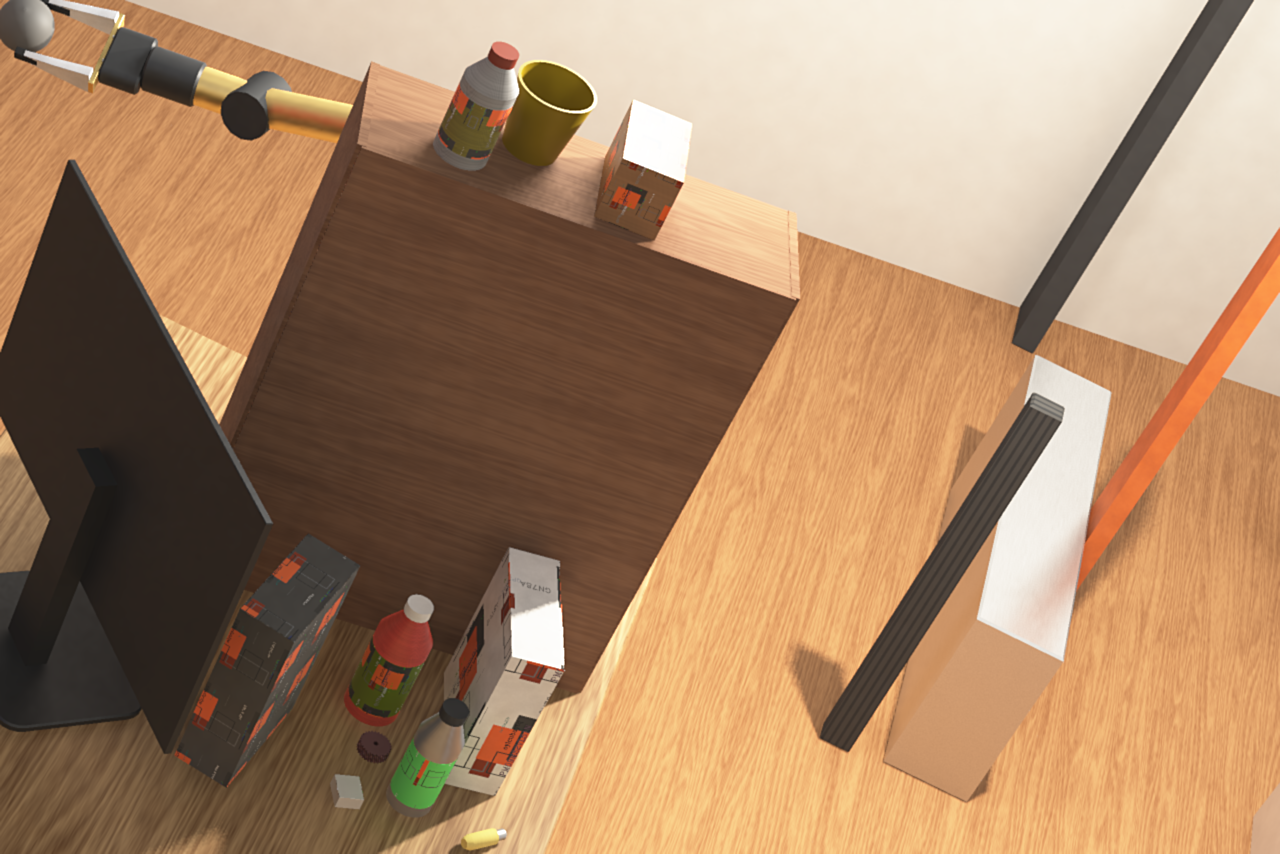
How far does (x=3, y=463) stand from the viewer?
3411mm

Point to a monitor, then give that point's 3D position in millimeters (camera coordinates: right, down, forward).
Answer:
(114, 494), at (-537, 69, 3046)

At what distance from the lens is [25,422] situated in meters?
3.21

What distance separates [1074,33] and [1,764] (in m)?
3.31

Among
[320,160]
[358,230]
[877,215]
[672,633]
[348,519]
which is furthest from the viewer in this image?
[877,215]

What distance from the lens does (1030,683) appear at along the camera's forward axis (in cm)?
480.1

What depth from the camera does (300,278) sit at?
10.313 ft

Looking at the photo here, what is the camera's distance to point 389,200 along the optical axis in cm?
307.6

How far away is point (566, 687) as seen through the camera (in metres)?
3.50

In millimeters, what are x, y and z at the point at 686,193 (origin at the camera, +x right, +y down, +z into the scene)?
(50, -252, 3216)

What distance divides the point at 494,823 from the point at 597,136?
2847 millimetres

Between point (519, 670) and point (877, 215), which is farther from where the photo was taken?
point (877, 215)

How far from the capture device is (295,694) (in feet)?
10.70

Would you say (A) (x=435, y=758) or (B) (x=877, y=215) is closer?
(A) (x=435, y=758)

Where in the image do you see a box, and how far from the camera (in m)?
[506, 667], 3.197 m

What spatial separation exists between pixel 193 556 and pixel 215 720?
0.28 metres

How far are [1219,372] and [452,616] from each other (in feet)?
6.02

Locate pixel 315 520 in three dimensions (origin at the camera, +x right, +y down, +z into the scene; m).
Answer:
(-0.364, 0.105, 3.347)

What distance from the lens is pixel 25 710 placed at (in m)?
3.13
